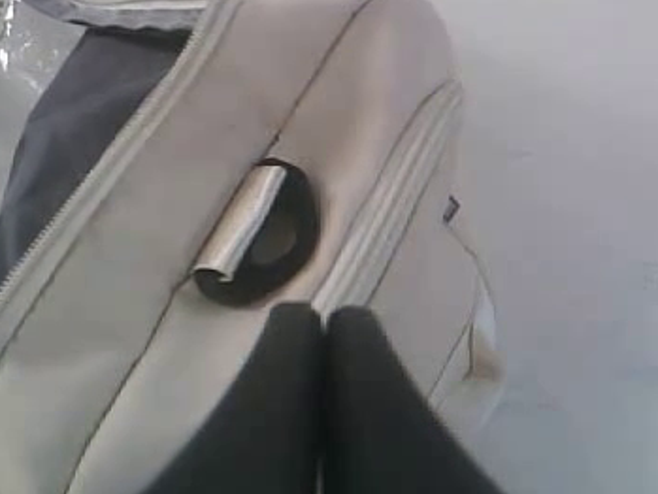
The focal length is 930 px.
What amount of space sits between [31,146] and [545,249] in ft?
0.936

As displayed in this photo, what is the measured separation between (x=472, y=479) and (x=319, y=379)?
0.022 m

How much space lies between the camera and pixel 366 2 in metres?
0.318

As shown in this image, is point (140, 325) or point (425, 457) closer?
point (425, 457)

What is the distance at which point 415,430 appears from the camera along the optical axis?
90mm

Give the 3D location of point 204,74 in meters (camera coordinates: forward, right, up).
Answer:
(0.277, -0.038, 0.052)

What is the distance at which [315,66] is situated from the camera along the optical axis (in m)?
0.307

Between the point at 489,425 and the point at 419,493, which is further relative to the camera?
the point at 489,425

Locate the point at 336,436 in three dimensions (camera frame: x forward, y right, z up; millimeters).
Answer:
(94, 1, -18)

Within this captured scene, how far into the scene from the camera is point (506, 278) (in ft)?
1.618

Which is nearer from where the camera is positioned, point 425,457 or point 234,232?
point 425,457

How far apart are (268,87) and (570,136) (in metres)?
0.293

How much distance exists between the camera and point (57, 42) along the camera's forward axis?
44.6 centimetres

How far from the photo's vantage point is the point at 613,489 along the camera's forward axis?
442 millimetres

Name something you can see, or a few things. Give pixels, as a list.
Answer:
- black strap ring (272,247)

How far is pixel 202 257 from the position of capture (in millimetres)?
268

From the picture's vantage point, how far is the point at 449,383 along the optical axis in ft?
1.391

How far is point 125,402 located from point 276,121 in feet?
0.334
